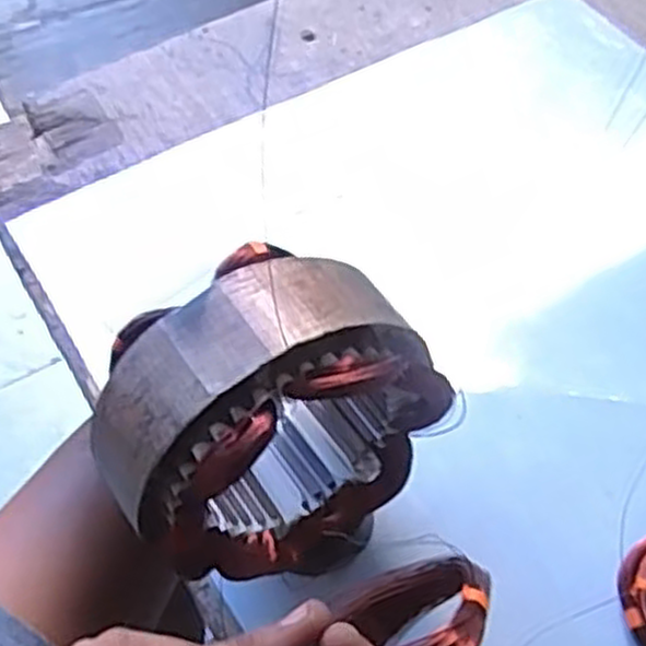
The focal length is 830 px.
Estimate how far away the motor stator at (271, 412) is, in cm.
30.3
